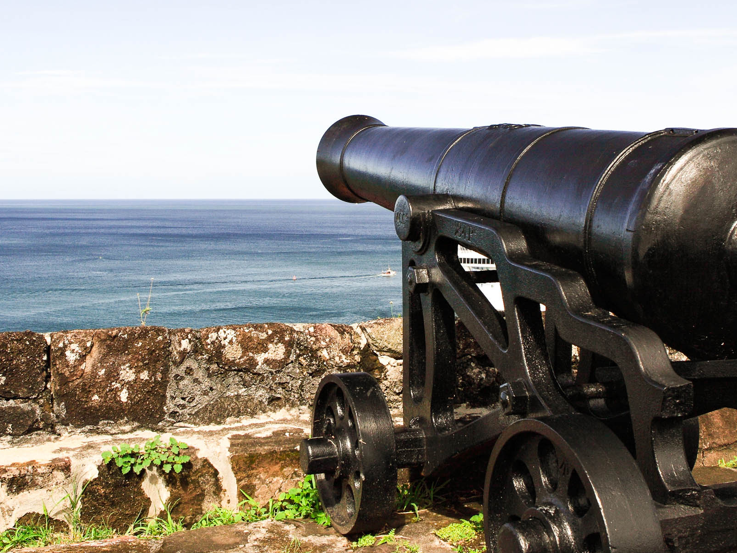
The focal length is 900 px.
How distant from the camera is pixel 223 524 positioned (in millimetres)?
3756

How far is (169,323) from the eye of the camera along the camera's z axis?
4398 cm

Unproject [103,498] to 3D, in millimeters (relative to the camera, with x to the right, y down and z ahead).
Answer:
(-1066, 890, 3693)

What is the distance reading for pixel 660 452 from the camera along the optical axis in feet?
7.64

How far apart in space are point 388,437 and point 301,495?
0.71 meters

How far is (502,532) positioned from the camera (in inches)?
96.7

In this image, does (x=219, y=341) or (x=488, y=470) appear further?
(x=219, y=341)

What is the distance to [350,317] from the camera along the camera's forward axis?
144 feet

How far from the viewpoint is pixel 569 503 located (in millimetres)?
2399

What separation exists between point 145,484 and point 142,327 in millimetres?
745

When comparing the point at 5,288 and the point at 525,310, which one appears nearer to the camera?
the point at 525,310

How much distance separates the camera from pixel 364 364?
4391 millimetres

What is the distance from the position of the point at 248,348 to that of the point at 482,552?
4.90 feet

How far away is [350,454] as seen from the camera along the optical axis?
11.5 feet

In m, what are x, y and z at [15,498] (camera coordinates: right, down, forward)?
(-1.39, 0.88, 3.64)

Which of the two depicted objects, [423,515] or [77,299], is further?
[77,299]

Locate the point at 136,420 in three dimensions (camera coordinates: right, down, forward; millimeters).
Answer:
(-1038, 642, 4091)

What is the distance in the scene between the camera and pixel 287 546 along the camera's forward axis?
349 cm

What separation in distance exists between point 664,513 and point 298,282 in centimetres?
6019

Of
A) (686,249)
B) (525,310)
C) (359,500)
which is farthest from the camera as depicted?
(359,500)

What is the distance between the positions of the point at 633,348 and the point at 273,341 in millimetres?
2293

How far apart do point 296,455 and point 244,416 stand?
0.43 m

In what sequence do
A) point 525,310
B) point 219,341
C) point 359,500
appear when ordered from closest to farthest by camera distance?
point 525,310 < point 359,500 < point 219,341
